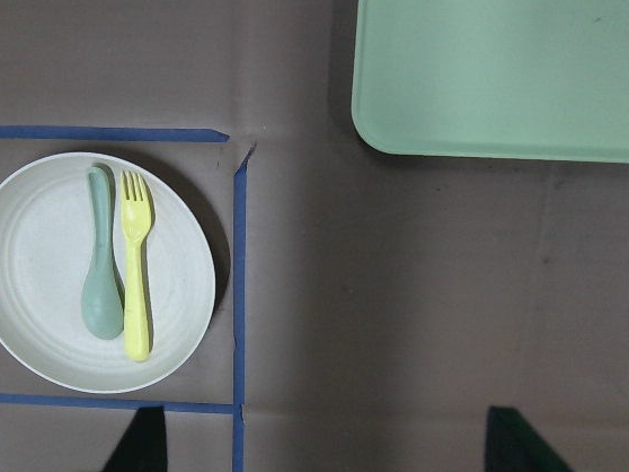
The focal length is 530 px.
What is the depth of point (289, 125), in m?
0.408
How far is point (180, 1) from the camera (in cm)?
38.7
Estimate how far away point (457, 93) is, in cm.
39.3
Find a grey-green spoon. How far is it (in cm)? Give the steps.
Position in the image: (102, 308)
Edge pixels: (88, 170), (104, 339)
Span in pixels = √((104 - 88)² + (339 - 170)²) = 170 px
Actual span ≈ 14.7 cm
Depth = focal length · actual span / span in pixels = 530 · 14.7 / 170 = 45.8 cm
